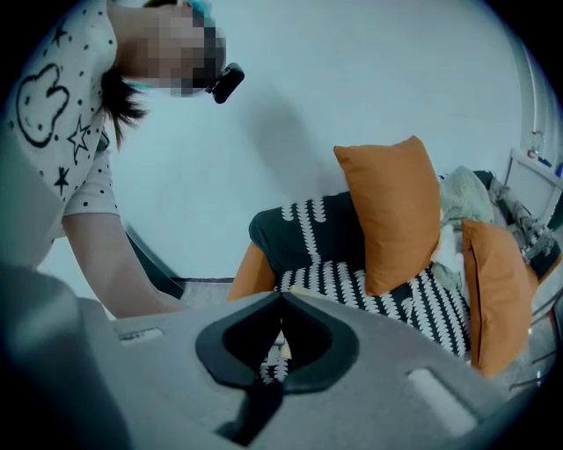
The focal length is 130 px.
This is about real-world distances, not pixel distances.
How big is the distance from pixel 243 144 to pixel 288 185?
241mm

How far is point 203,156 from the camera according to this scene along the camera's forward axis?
48.4 cm

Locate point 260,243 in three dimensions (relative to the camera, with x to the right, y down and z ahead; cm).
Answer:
(-10.2, 8.1, 59.8)

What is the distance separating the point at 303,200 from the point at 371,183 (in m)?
0.299

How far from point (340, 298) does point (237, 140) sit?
71.3cm

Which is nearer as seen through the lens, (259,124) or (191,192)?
(259,124)

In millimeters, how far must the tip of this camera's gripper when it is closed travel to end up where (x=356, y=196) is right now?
361

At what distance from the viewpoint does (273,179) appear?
0.529 meters

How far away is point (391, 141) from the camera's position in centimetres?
37.1

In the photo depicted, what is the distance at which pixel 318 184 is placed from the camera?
51.8cm

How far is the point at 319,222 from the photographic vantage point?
53.0cm

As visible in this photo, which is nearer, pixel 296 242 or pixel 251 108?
pixel 251 108

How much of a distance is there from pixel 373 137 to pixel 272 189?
0.446 metres

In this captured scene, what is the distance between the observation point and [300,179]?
1.692ft

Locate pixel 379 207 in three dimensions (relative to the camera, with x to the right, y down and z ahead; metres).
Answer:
(0.262, -0.050, 0.315)

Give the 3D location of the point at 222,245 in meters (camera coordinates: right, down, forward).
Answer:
(-0.394, 0.126, 0.812)

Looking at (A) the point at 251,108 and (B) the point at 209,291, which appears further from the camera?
(B) the point at 209,291

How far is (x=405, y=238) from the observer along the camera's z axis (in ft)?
1.017

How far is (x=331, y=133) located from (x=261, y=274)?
611 mm

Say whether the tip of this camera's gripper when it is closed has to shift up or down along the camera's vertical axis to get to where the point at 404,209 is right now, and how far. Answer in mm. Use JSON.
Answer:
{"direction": "up", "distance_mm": 100}

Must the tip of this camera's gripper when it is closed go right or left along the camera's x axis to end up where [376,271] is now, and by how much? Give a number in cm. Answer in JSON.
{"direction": "right", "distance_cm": 30.9}

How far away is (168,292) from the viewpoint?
3.576 ft

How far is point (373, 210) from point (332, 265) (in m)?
0.344

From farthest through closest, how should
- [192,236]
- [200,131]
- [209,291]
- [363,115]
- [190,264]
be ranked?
[209,291]
[190,264]
[192,236]
[200,131]
[363,115]

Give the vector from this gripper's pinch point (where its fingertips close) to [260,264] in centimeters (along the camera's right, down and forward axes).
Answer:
(-9.0, 11.2, 45.8)

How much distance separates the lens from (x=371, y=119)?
34.1 centimetres

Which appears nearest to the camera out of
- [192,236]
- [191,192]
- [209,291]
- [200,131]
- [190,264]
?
[200,131]
